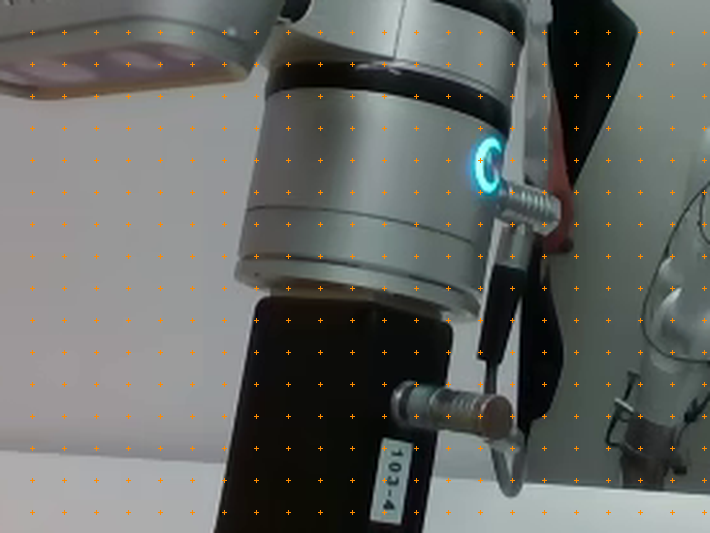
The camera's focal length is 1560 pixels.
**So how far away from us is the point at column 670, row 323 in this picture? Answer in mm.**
1833

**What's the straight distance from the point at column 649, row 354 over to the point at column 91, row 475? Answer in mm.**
1169

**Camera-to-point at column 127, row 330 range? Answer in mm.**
826

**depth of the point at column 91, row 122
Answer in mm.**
812

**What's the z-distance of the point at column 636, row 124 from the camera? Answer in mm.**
2339

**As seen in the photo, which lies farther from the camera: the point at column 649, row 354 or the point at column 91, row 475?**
point at column 649, row 354

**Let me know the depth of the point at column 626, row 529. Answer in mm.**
715

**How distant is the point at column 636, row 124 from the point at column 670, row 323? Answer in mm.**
581

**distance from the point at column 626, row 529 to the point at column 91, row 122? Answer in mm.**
338

